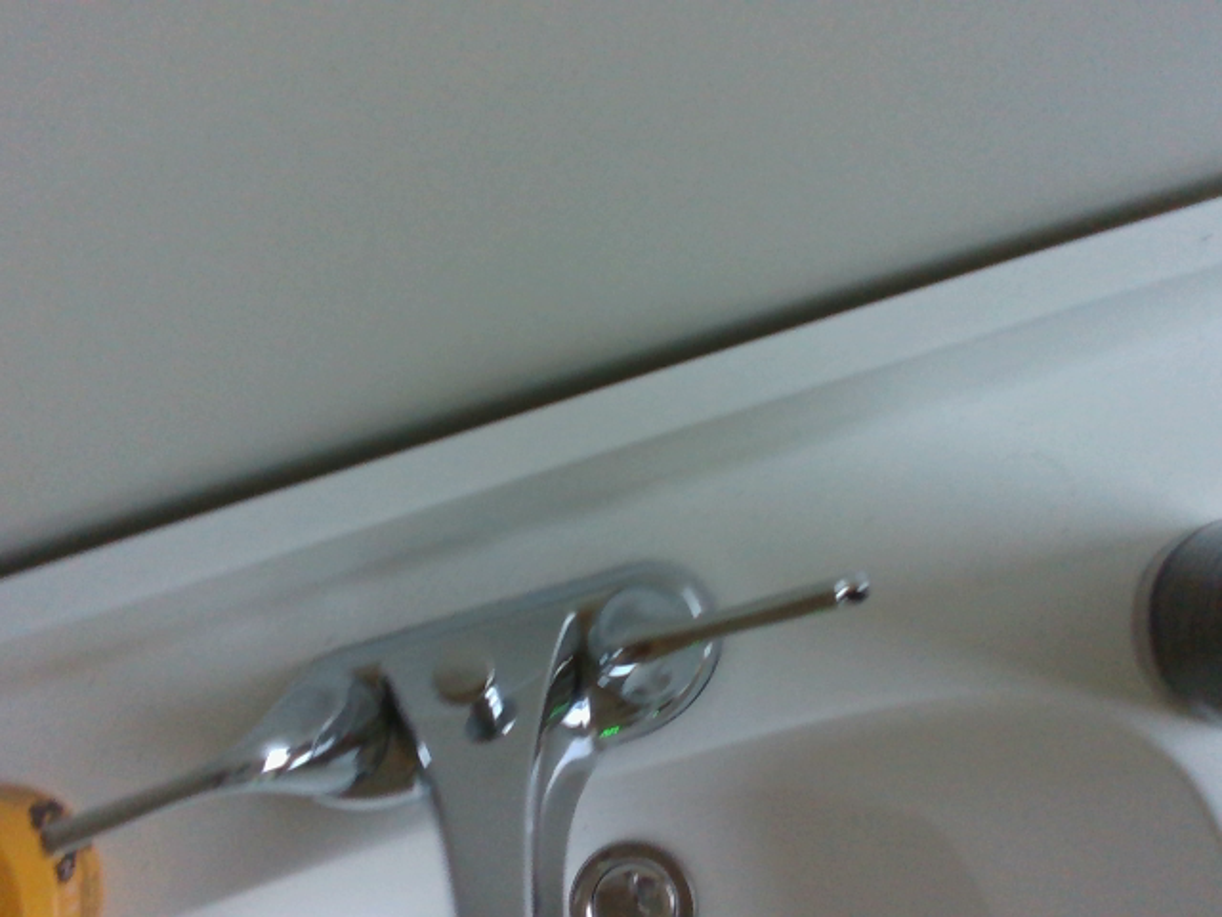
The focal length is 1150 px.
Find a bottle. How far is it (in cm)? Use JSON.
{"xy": [1186, 614], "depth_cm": 34.7}
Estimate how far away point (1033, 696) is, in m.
0.353
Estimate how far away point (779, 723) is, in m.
0.361
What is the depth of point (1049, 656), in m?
0.355
